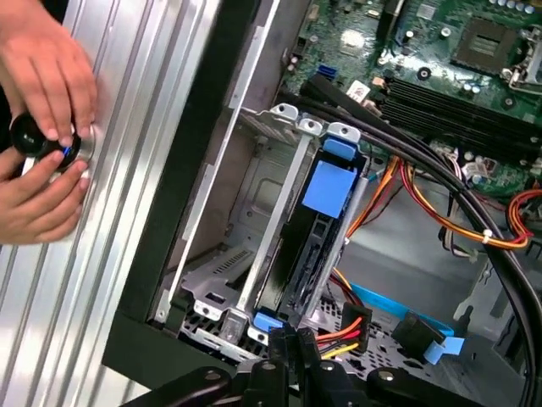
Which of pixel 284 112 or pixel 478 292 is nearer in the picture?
pixel 284 112

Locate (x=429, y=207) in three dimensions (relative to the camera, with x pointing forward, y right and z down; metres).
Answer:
(0.235, 0.112, 0.000)

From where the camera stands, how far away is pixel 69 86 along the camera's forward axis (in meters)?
0.34

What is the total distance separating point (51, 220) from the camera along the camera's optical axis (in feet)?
1.20

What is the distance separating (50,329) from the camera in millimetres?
406

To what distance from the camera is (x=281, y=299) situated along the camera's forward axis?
19.3 centimetres

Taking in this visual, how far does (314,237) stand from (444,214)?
19.0 centimetres

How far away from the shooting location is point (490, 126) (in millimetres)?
285

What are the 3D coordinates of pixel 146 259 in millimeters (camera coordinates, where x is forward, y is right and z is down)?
(184, -69, 29)

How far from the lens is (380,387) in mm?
103

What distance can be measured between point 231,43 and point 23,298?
1.369ft

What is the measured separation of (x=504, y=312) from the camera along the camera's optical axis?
257mm

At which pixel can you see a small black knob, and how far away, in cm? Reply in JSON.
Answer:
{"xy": [34, 136], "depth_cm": 33.7}

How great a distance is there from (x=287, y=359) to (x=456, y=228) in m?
0.16

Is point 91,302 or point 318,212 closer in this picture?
point 318,212

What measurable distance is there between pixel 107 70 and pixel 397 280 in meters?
0.38

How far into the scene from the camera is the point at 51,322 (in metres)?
0.41

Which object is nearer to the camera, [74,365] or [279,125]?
[279,125]
